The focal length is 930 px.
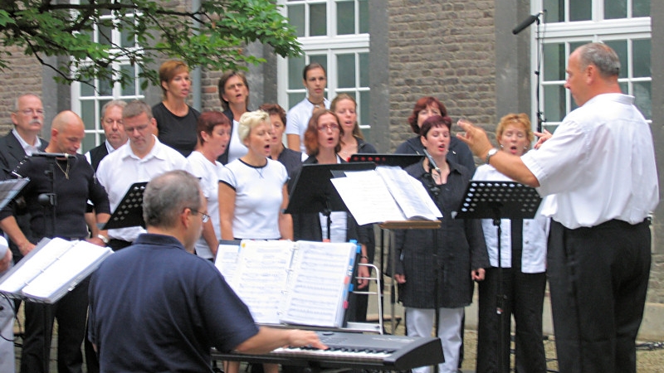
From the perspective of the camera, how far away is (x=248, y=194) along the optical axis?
276 inches

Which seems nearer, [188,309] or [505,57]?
[188,309]

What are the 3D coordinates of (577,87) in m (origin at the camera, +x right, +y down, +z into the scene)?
(1.45, -0.59, 5.50)

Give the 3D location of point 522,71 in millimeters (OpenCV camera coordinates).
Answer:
(2051, -1237, 10016)

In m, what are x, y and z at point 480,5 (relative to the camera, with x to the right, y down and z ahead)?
(1.61, -1.96, 10.07)

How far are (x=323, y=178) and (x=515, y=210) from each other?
1348mm

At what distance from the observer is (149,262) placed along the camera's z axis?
3.95m

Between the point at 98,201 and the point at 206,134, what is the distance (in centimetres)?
100

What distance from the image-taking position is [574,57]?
216 inches

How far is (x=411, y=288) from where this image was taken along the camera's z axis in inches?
280

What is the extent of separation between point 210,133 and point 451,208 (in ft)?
6.45

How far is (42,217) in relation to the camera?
715 centimetres

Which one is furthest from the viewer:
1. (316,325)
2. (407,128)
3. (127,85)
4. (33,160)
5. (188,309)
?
(407,128)

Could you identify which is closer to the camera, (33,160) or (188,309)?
(188,309)

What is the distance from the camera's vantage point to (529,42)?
10.2 meters

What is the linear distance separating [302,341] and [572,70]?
2491 mm

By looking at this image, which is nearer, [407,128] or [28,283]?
[28,283]

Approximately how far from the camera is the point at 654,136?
9234 millimetres

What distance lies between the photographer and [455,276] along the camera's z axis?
713 cm

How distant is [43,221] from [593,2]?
6.24m

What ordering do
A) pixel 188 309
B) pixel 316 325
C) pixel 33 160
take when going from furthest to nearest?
pixel 33 160, pixel 316 325, pixel 188 309

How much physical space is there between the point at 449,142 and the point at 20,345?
13.5ft

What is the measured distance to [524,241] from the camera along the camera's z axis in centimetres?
714
